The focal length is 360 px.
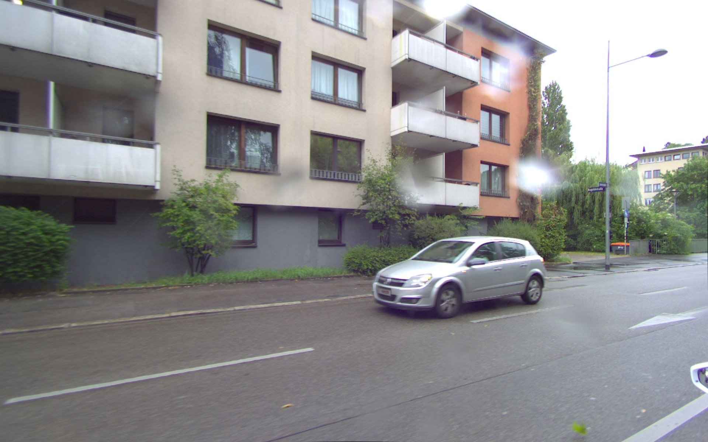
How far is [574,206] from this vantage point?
28928 mm

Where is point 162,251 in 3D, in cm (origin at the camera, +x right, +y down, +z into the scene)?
(-573, 78, 1072)

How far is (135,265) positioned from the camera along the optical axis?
10.4m

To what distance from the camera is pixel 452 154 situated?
1773 cm

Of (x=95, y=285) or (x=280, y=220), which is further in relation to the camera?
(x=280, y=220)

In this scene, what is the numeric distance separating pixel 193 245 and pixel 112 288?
2.14m

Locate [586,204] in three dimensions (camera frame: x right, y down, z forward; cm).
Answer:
(1810, -142, 2858)

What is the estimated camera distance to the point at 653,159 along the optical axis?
74610mm

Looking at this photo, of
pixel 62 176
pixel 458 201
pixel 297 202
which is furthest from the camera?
pixel 458 201

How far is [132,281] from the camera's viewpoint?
30.6 feet

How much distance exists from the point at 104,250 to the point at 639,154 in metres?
95.3

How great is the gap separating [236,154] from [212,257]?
10.8ft

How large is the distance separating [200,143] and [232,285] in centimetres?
435

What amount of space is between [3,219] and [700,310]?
14.1 meters

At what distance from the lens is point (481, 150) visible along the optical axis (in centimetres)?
1840

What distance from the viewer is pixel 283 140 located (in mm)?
12409

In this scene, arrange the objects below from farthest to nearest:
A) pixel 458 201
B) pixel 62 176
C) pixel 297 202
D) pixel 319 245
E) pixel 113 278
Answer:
pixel 458 201
pixel 319 245
pixel 297 202
pixel 113 278
pixel 62 176

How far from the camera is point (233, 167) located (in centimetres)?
1142

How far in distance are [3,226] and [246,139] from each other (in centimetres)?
651

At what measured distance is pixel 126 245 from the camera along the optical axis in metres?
10.3

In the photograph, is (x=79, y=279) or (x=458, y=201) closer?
(x=79, y=279)

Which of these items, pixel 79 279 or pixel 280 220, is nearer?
pixel 79 279

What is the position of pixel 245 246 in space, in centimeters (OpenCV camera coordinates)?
(-370, 75, 1212)
